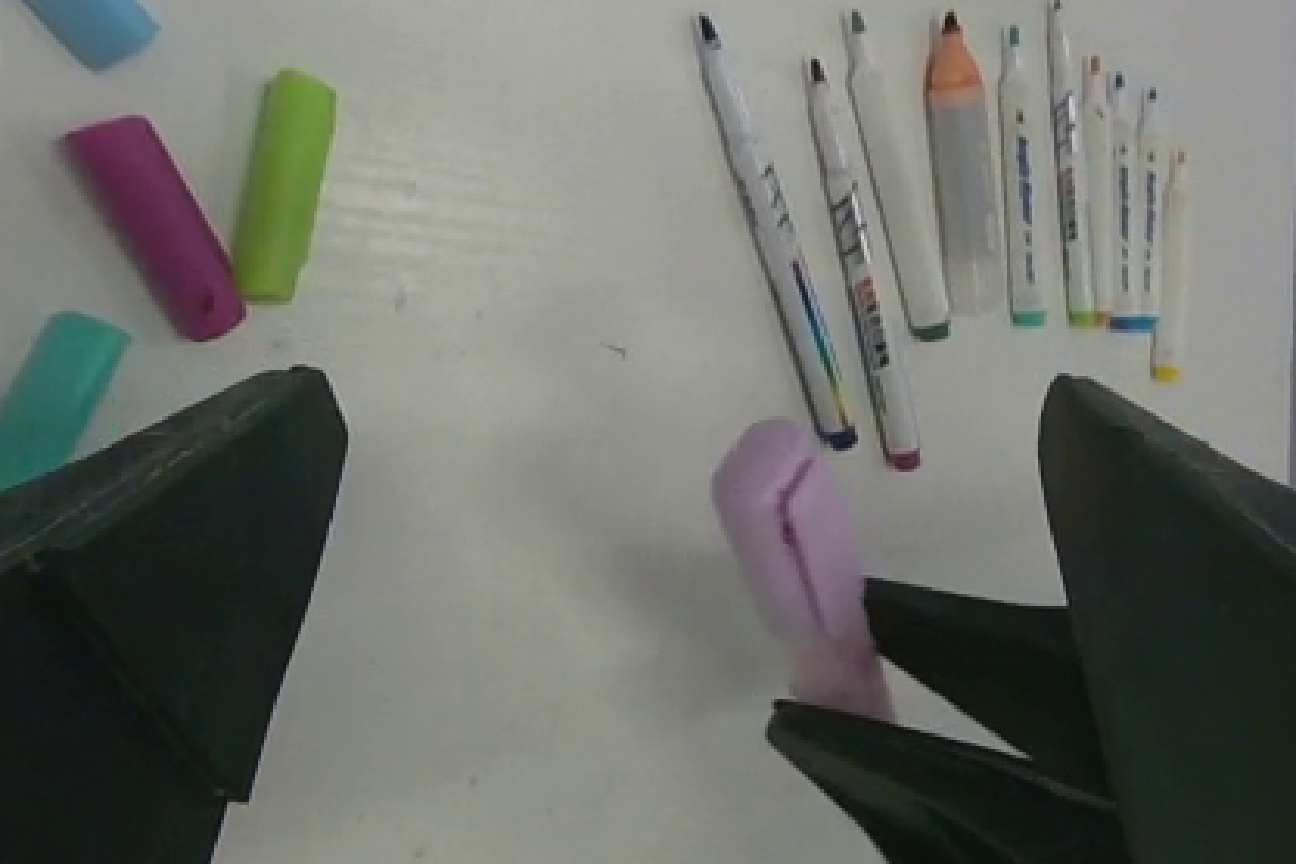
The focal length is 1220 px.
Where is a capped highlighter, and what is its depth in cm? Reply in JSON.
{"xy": [787, 545], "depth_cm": 22.2}
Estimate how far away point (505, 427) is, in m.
0.271
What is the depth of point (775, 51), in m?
0.345
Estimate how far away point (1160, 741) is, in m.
0.107
